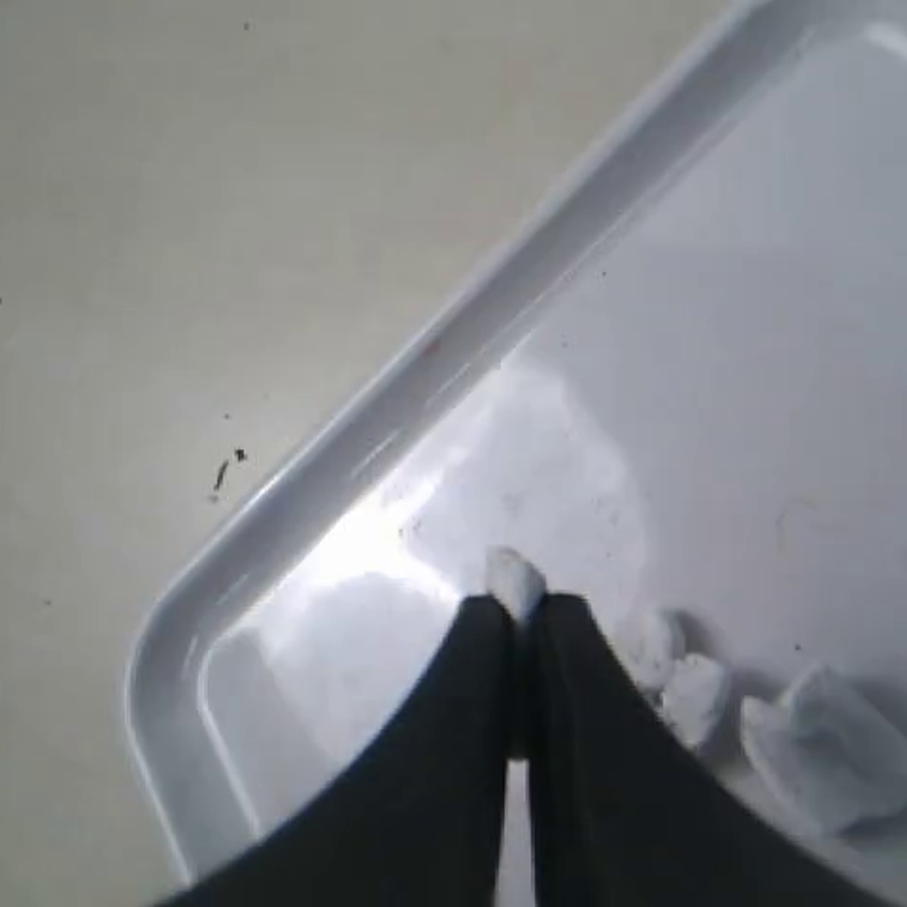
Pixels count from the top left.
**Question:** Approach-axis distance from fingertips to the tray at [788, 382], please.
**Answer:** 7.4 centimeters

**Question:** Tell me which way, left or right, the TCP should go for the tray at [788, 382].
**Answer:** right

